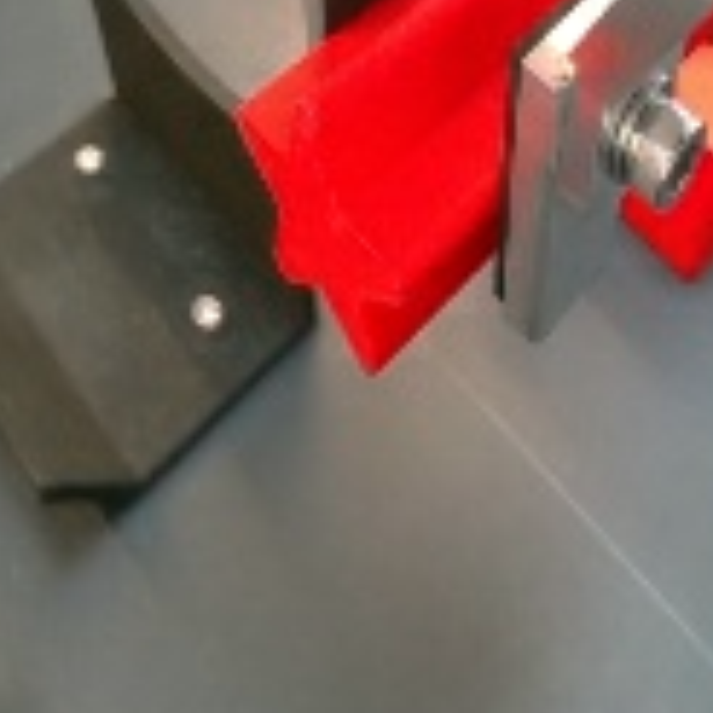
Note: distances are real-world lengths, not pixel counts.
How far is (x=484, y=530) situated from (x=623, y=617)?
1.88 inches

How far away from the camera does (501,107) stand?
0.14 metres

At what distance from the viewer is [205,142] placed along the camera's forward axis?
31.8cm

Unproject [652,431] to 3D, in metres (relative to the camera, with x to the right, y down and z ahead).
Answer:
(0.101, 0.019, 0.303)

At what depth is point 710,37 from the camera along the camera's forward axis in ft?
1.03

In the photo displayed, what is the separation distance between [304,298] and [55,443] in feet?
0.30

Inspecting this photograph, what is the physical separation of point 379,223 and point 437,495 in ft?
0.56

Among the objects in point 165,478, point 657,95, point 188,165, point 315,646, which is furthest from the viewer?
point 188,165

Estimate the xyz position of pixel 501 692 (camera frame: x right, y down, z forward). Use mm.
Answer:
(44, 75, 267)

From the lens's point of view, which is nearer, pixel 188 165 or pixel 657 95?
pixel 657 95

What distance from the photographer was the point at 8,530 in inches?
11.70

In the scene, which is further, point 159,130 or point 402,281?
point 159,130

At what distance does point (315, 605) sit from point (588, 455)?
0.322 ft

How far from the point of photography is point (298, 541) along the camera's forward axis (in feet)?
0.95

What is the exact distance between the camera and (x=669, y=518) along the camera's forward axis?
289 mm

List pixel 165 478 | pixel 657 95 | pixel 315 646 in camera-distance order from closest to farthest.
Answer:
pixel 657 95 < pixel 315 646 < pixel 165 478

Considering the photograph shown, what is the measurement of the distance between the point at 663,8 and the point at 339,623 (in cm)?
19.8

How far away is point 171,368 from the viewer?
314mm

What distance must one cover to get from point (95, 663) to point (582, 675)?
5.77 inches

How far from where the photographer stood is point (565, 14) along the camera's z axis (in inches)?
4.52

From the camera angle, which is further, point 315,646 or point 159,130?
point 159,130

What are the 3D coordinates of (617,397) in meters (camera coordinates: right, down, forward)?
(0.091, 0.011, 0.310)

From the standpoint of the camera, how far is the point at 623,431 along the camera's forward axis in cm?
30.4
